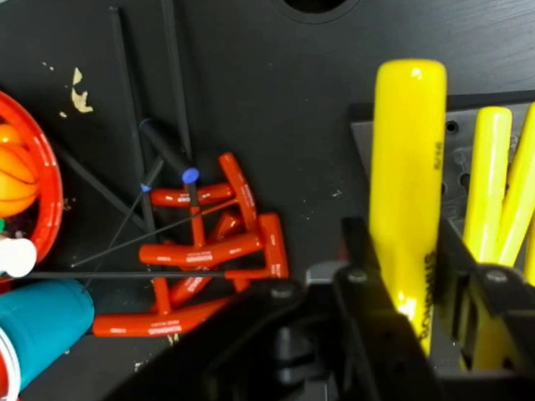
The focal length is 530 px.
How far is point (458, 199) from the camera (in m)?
0.366
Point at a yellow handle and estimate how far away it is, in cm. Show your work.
Position in the image: (411, 90)
Endpoints: (370, 203), (440, 207)
Size in the image = sqrt((440 - 370)^2 + (207 - 203)^2) = 70 px
Physical size: about 2.0 cm
Depth = focal length * physical size / size in the image = 530 * 2.0 / 70 = 15.1 cm
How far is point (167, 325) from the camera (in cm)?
44.5
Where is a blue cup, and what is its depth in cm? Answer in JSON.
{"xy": [42, 314], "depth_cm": 44.3}
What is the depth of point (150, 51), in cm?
44.8
